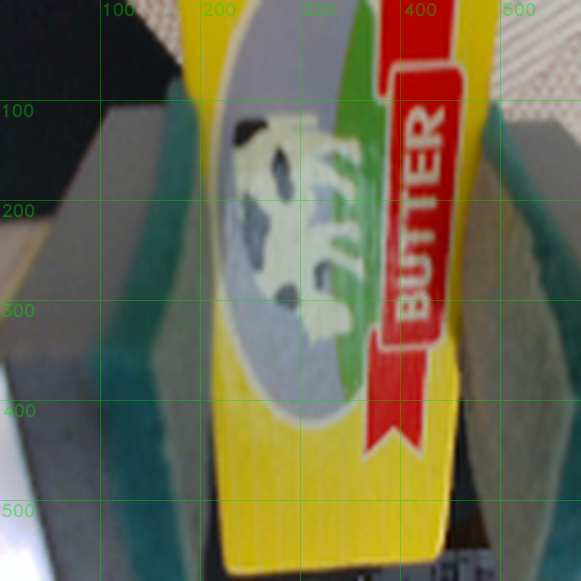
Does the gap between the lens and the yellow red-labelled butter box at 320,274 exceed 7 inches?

No.

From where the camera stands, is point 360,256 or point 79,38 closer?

Point 360,256 is closer.

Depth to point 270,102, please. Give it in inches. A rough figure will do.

3 inches from the camera.

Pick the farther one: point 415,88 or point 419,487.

My answer is point 419,487.

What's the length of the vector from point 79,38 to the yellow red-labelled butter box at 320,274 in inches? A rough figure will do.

Looks like 3 inches.

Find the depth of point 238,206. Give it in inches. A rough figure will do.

3 inches, roughly.

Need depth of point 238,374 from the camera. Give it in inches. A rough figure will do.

That's 4 inches.

